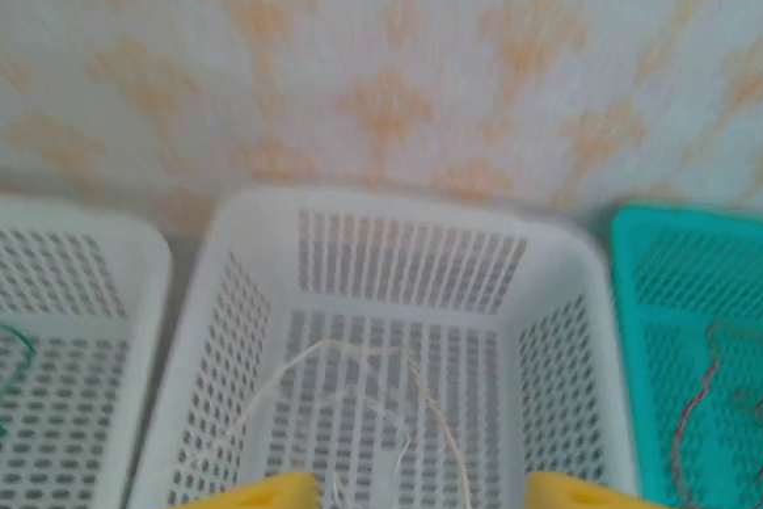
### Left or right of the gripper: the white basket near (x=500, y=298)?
right

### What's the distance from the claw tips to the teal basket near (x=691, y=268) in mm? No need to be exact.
414 mm

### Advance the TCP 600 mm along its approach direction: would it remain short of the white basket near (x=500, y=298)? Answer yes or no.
no

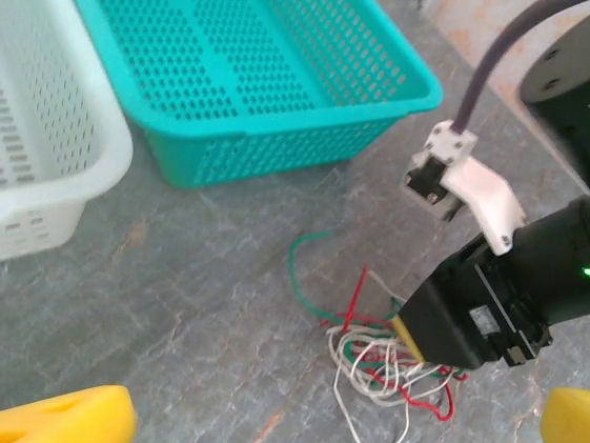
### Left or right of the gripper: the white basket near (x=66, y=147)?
left

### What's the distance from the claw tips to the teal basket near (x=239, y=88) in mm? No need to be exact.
397 mm

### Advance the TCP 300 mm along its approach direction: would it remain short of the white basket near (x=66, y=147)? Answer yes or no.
no

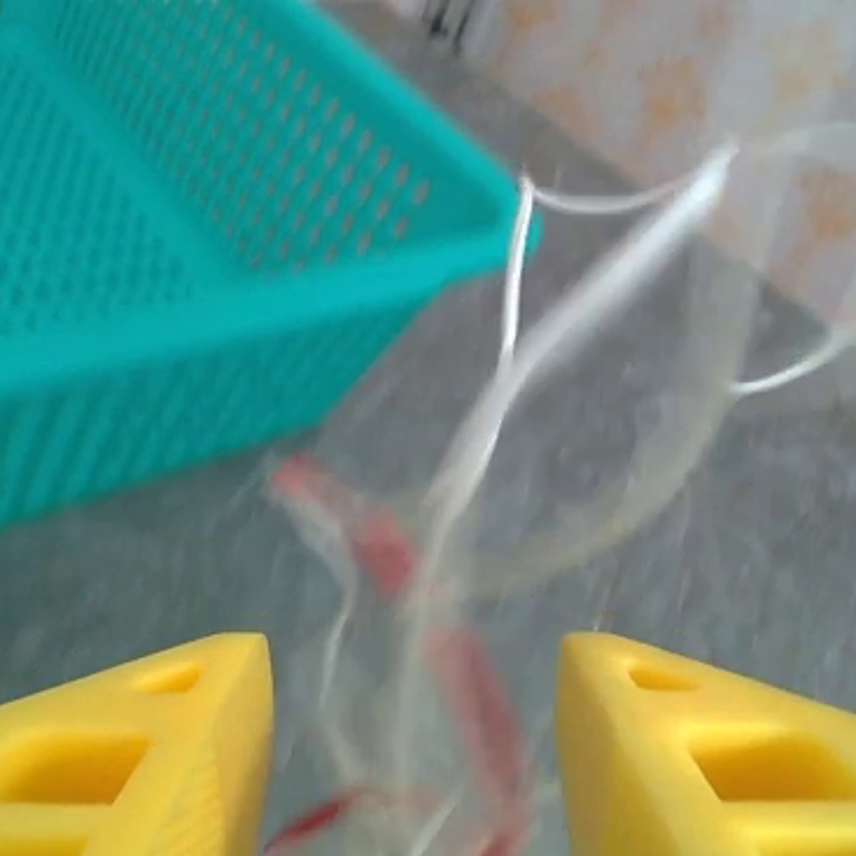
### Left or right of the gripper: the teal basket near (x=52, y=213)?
left

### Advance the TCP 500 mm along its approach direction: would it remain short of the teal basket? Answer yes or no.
no

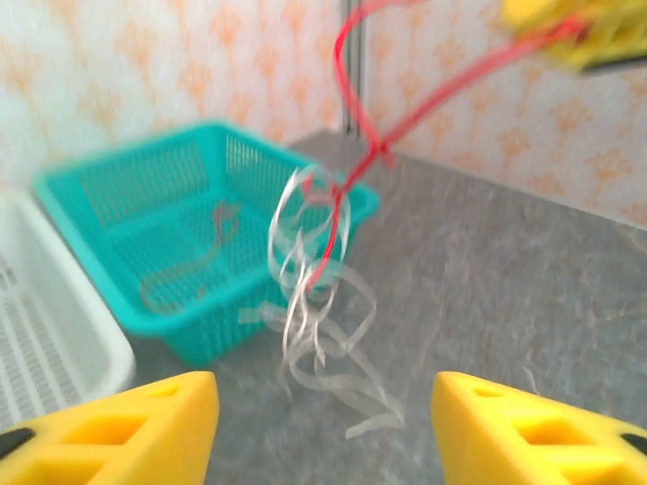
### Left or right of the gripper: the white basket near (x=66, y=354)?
left

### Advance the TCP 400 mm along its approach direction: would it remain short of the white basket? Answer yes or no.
no

